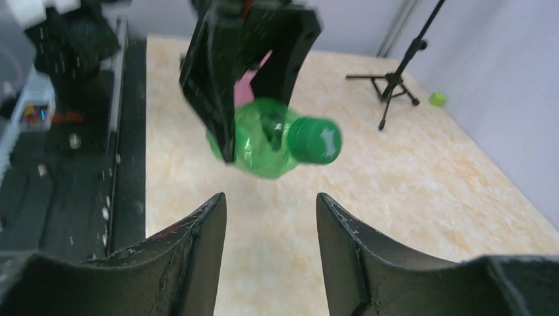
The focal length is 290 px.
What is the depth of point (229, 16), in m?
0.189
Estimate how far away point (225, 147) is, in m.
0.240
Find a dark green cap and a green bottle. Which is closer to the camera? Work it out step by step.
Dark green cap: at (315, 133), depth ≈ 16.9 cm
Green bottle: at (286, 139), depth ≈ 19.3 cm
Depths: 16.9 < 19.3
Answer: dark green cap
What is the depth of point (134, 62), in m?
0.552
